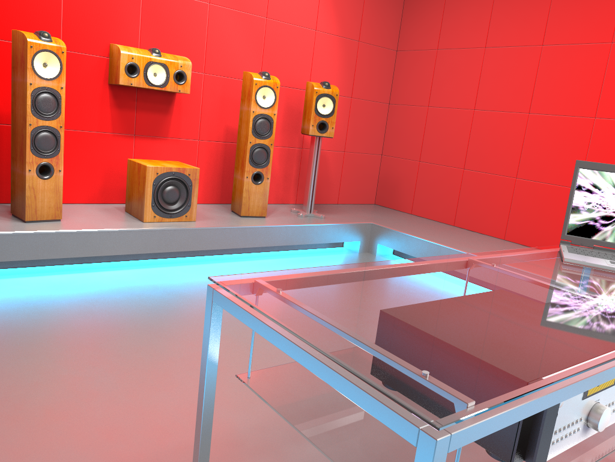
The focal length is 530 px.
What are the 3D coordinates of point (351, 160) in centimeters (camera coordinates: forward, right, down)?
(510, 42, -67)

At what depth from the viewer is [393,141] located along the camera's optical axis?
5210 millimetres

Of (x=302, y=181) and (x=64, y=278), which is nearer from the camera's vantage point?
(x=64, y=278)

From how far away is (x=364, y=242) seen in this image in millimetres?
4341

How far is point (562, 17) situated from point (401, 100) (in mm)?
1591

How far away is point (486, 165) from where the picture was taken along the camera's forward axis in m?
4.39

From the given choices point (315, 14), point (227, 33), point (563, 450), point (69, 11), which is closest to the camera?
point (563, 450)

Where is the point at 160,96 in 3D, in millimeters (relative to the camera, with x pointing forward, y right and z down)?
(3860, -1064, -973)

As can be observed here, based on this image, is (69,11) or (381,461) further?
(69,11)

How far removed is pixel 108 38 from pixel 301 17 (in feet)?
5.28

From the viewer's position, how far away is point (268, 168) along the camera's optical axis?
3.92 m

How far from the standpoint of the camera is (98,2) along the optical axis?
347 cm

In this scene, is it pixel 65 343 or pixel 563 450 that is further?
pixel 65 343

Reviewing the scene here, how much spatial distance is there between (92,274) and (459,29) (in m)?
3.54

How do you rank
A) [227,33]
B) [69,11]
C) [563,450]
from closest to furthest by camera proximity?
[563,450] → [69,11] → [227,33]

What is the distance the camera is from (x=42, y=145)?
2.96 m

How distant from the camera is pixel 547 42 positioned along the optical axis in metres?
3.95

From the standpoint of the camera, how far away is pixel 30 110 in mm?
2881

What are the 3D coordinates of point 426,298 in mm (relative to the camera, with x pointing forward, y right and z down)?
(1029, 230, 129)

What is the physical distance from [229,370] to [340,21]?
11.6ft

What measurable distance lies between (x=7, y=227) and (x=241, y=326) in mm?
1423

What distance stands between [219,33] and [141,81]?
82 centimetres

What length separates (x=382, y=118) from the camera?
5.22 m
